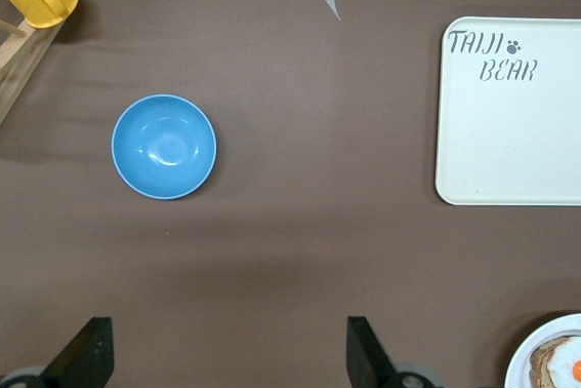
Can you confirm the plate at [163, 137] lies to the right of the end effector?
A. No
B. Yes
A
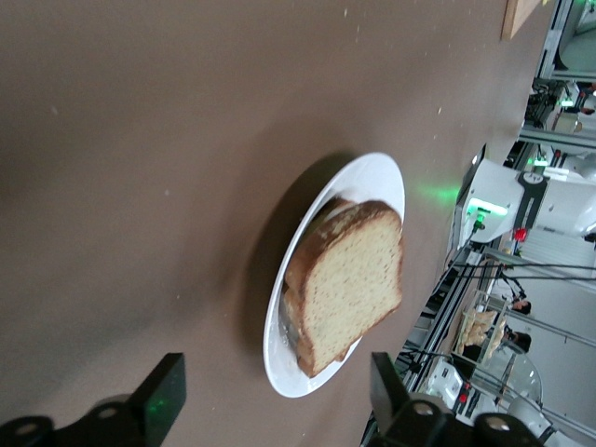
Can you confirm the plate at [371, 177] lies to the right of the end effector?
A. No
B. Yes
B
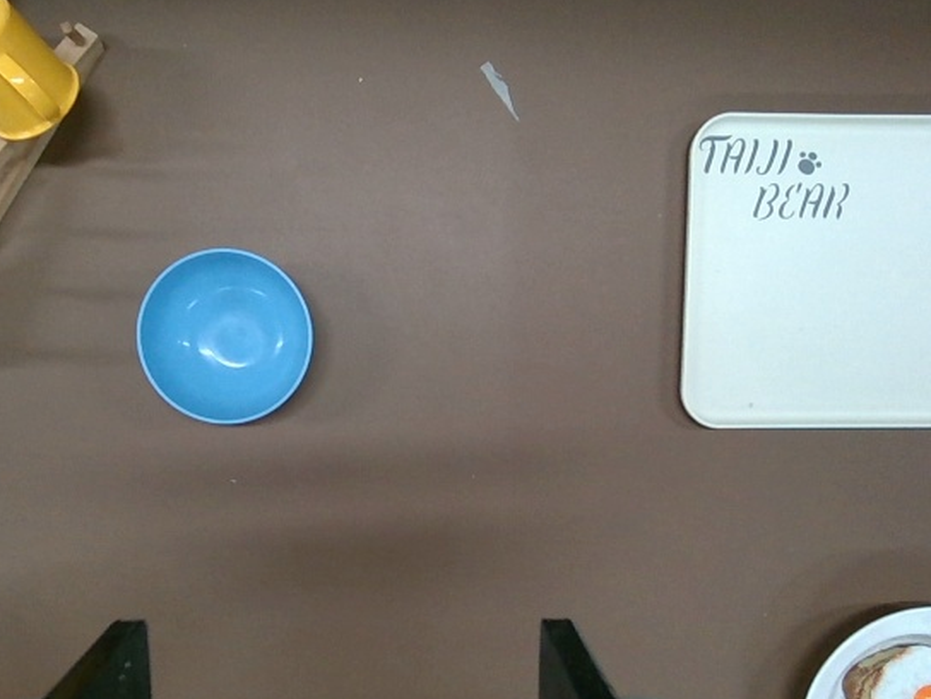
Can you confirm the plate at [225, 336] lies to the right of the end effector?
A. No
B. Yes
A
